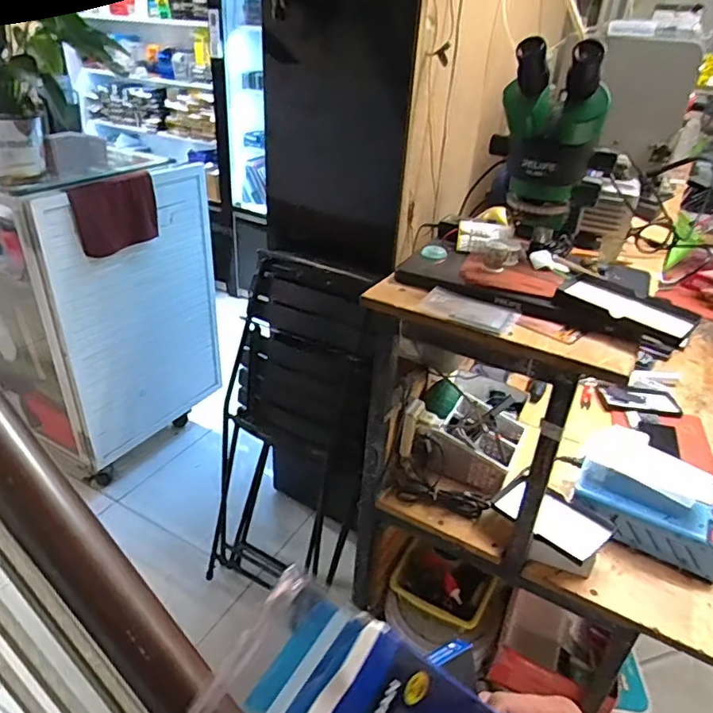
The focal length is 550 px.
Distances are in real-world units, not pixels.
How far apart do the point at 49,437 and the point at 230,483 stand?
77.1 centimetres

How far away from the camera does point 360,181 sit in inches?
81.21

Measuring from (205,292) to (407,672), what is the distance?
5.701 feet

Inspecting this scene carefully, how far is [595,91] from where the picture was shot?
2.065ft

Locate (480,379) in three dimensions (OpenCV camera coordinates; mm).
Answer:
(272, 49, 1198)

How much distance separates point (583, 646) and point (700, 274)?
1.153m

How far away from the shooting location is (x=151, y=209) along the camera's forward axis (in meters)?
1.543

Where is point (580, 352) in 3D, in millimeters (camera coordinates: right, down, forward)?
(288, -6, 705)

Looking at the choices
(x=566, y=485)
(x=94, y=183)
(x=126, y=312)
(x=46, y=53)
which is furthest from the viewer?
(x=126, y=312)

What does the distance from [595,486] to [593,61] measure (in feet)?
2.238

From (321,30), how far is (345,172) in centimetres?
47.3

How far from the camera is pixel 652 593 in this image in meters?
0.857

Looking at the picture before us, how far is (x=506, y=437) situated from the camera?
1096 millimetres

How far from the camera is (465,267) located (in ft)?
2.891

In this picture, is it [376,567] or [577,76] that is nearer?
[577,76]

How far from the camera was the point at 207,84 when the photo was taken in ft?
7.781

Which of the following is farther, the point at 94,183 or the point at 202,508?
the point at 202,508

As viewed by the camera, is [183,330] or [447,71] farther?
[183,330]

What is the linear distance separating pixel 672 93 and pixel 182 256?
4.457 feet

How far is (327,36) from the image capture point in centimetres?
176.5

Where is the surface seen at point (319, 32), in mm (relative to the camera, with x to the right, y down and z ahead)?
(-120, -1049, 1776)

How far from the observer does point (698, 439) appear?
3.916 ft

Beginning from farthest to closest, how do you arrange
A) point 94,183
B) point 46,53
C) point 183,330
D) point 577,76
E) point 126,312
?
point 183,330, point 126,312, point 94,183, point 46,53, point 577,76
